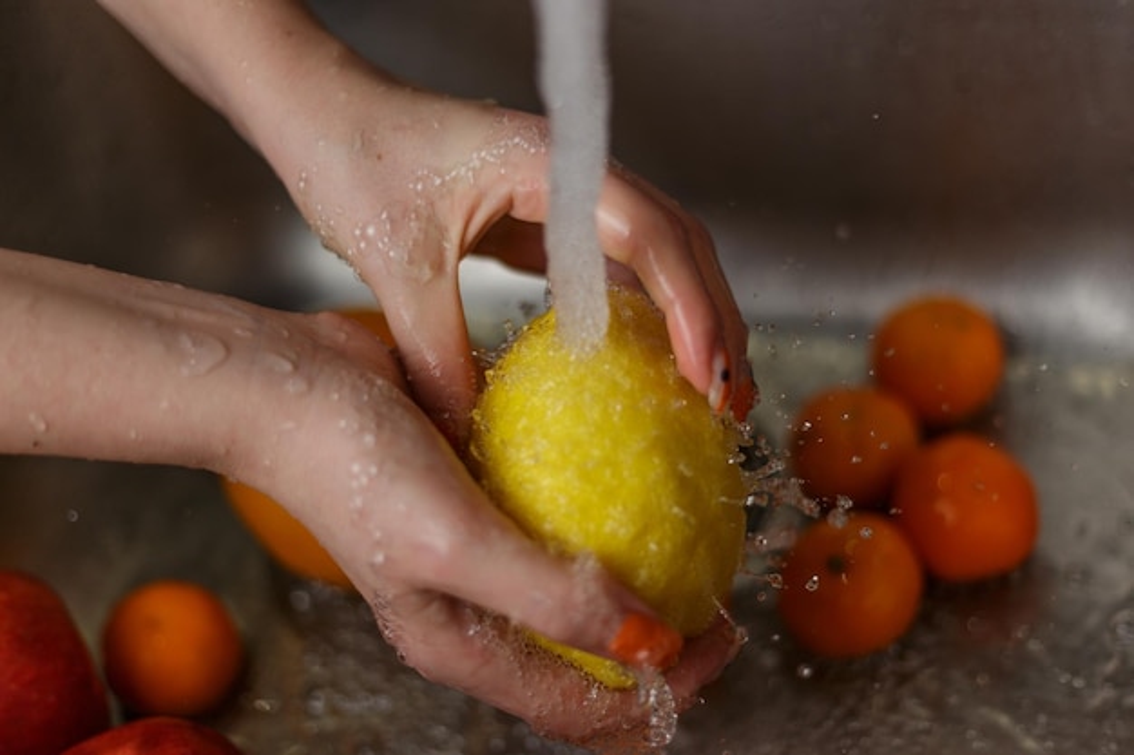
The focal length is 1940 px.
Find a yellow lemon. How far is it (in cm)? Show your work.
Location: (616, 466)
Endpoints: (533, 321), (707, 625)
Apparent size = √((707 − 533)² + (625 − 321)²) = 350 px
Real size ≈ 10.0 cm
Depth = focal length × real size / apparent size = 1940 × 10.0 / 350 = 55.4 cm
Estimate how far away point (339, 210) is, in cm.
61.5
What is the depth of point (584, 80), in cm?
53.0
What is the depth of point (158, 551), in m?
0.790
